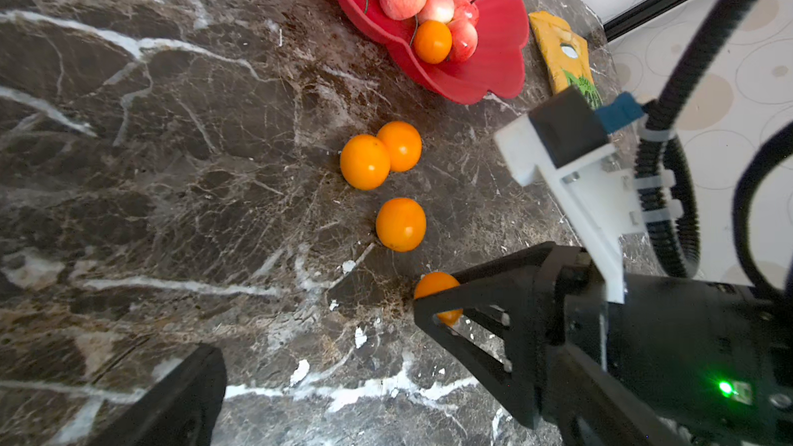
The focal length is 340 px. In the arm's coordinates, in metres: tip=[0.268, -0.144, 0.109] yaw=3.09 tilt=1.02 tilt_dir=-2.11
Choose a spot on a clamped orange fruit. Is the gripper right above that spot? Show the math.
Clamped orange fruit: pixel (434, 281)
Spot straight below the gripper: (264, 344)
Gap right in the image ≈ 0.095 m
Gap up in the image ≈ 0.031 m
Image right, in the arm's axes = (cos(yaw), sin(yaw)) = (cos(3.09), sin(3.09)) = (-0.999, 0.052)
Image up, in the arm's axes = (-sin(yaw), cos(yaw)) = (-0.052, -0.999)
Move = gap right * image right + gap up * image up = 0.095 * (-0.999, 0.052) + 0.031 * (-0.052, -0.999) = (-0.097, -0.026) m
New position = tip + move = (0.268, -0.144) + (-0.097, -0.026) = (0.171, -0.170) m
Length of the move = sqrt((-0.097)^2 + (-0.026)^2) = 0.100 m
Lined up (within 0.02 m)? 0.100 >= 0.02, so no
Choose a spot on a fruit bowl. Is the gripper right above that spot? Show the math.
Fruit bowl: pixel (483, 72)
Spot straight below the gripper: (264, 344)
Gap right in the image ≈ 0.166 m
Gap up in the image ≈ 0.212 m
Image right, in the arm's axes = (cos(yaw), sin(yaw)) = (cos(3.09), sin(3.09)) = (-0.999, 0.052)
Image up, in the arm's axes = (-sin(yaw), cos(yaw)) = (-0.052, -0.999)
Move = gap right * image right + gap up * image up = 0.166 * (-0.999, 0.052) + 0.212 * (-0.052, -0.999) = (-0.177, -0.203) m
New position = tip + move = (0.268, -0.144) + (-0.177, -0.203) = (0.091, -0.347) m
Length of the move = sqrt((-0.177)^2 + (-0.203)^2) = 0.269 m
Lined up (within 0.02 m)? 0.269 >= 0.02, so no
